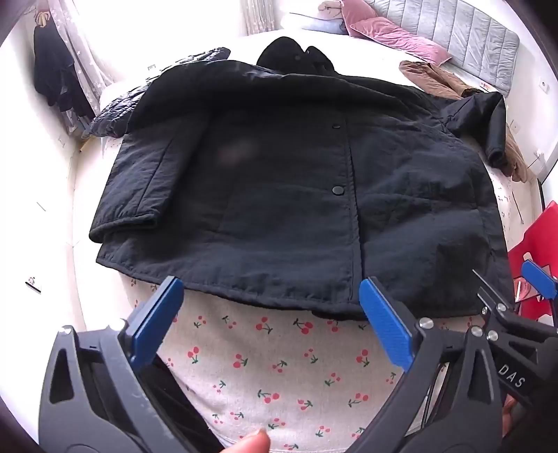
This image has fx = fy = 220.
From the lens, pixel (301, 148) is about 0.27m away.
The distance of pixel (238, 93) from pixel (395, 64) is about 0.82m.
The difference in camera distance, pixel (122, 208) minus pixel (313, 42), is -0.59m.
